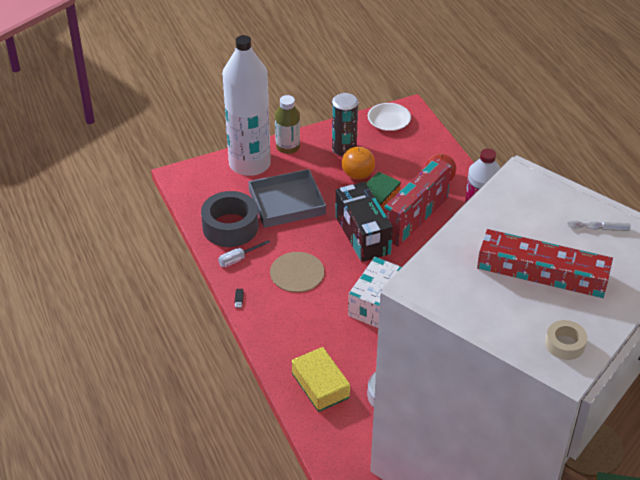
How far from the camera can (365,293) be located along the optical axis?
7.018 feet

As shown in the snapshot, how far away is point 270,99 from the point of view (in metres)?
3.715

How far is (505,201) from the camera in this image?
5.788 ft

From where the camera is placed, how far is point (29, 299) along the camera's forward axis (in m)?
3.116

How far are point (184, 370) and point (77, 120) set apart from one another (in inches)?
41.78

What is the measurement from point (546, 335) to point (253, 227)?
0.873 m

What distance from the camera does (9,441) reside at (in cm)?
279.7

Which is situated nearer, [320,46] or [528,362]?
[528,362]

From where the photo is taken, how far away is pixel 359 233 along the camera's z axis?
7.351 ft

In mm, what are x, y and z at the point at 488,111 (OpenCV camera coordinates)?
(524, -400, 3674)

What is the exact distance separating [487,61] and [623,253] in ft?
7.395

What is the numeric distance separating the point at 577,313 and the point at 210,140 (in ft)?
6.955

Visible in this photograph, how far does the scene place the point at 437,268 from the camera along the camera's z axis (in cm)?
166.6

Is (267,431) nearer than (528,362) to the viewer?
No

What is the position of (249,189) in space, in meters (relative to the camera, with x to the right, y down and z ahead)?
(-0.144, -0.103, 2.412)

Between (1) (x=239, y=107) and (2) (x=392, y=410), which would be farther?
(1) (x=239, y=107)

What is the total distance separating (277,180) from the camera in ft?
7.956
